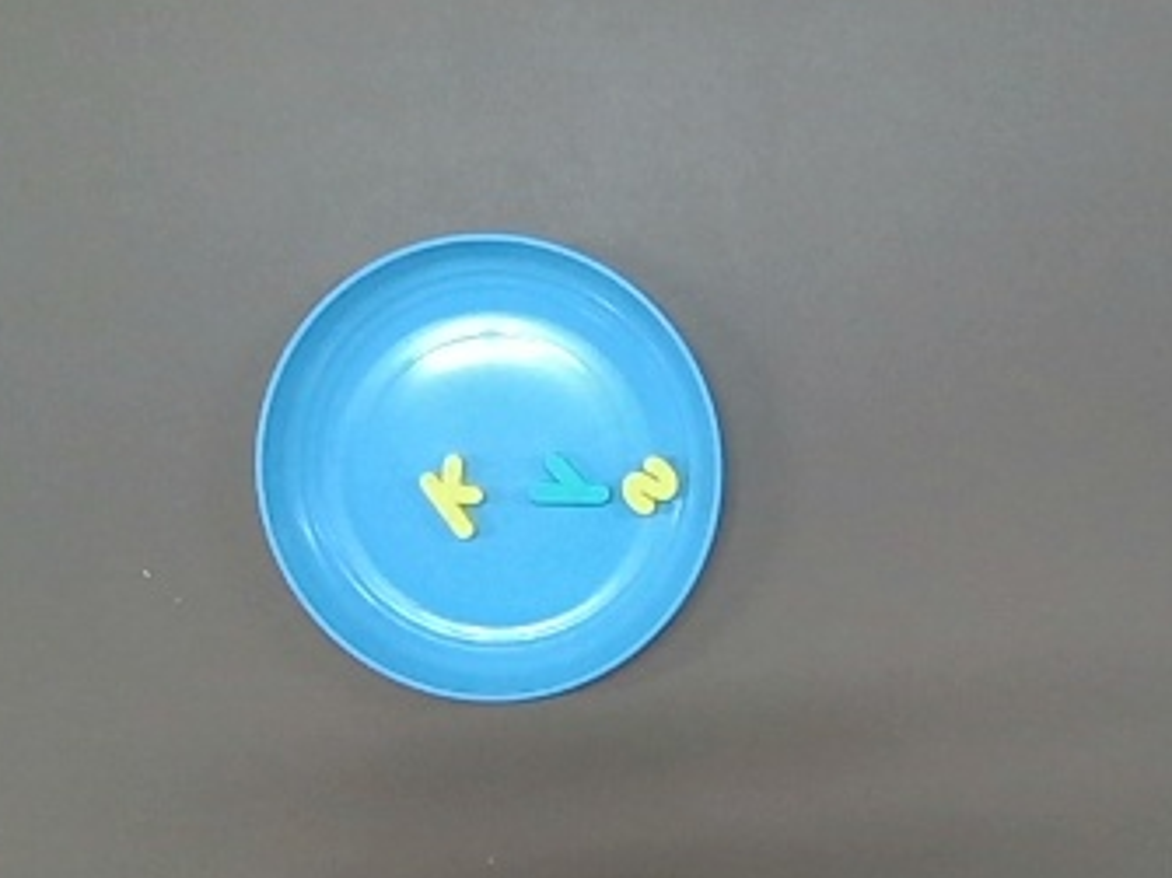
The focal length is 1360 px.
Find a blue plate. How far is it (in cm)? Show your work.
Position in the image: (495, 624)
Endpoints: (257, 468), (725, 468)
Size in the image = 725 - 257 = 468 px
True size ≈ 19.9 cm
Depth = focal length * true size / size in the image = 1360 * 19.9 / 468 = 57.8 cm
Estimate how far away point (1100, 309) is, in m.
0.582
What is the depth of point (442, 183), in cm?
58.1
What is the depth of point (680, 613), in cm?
60.5
